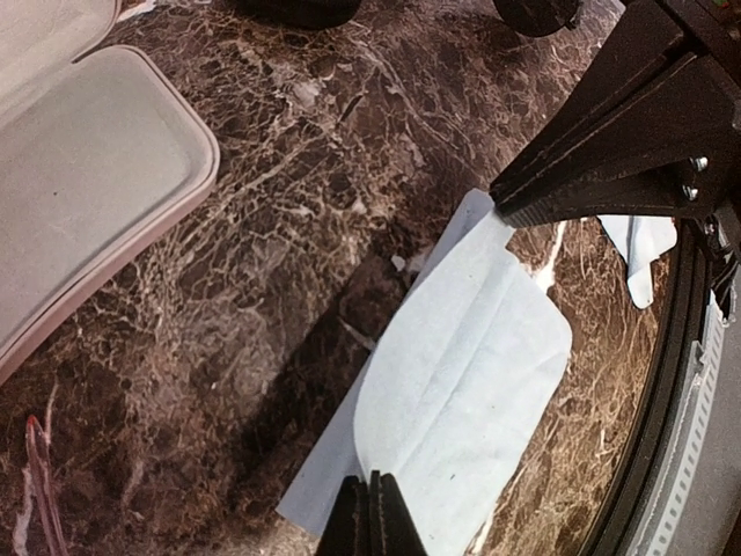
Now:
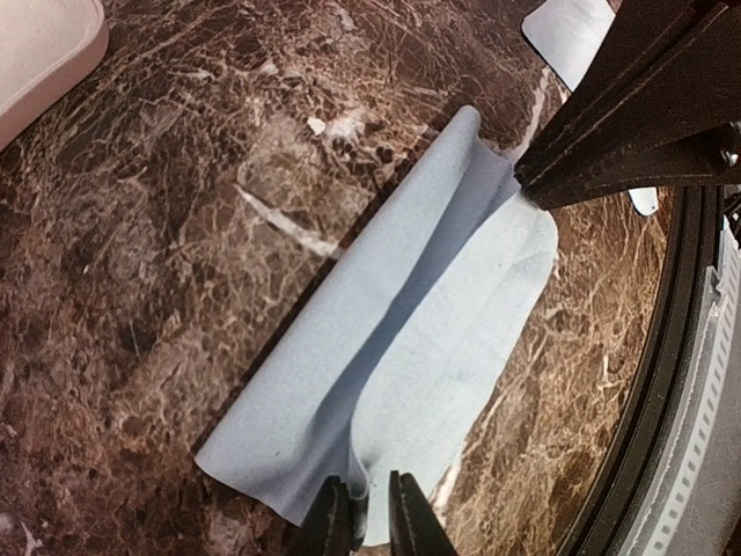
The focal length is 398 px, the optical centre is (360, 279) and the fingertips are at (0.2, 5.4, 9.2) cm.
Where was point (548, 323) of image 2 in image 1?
[560, 410]
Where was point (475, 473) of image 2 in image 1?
[502, 526]
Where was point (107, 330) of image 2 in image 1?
[234, 436]
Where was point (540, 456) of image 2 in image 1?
[549, 511]
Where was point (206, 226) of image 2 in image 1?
[316, 352]
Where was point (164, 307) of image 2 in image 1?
[284, 417]
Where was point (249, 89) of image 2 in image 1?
[344, 228]
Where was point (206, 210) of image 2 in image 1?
[316, 338]
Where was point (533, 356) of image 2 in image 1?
[548, 436]
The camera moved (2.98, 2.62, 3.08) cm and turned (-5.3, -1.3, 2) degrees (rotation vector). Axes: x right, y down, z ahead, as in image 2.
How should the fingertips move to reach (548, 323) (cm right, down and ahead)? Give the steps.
In image 1: (560, 410)
Lens distortion: too large to triangulate
Depth ≈ 13.6 cm
Right of the camera ≈ 7.0 cm
Down from the camera ≈ 1.6 cm
Offset = (right, down, depth) - fingertips = (7.0, 1.6, 13.6) - (0.2, 5.4, 9.2) = (6.8, -3.8, 4.4) cm
Between the fingers? no
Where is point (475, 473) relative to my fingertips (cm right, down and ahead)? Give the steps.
In image 1: (502, 526)
Lens distortion: too large to triangulate
Depth ≈ 11.9 cm
Right of the camera ≈ 3.9 cm
Down from the camera ≈ 6.5 cm
Offset = (right, down, depth) - fingertips = (3.9, 6.5, 11.9) - (0.2, 5.4, 9.2) = (3.7, 1.1, 2.7) cm
Between the fingers? no
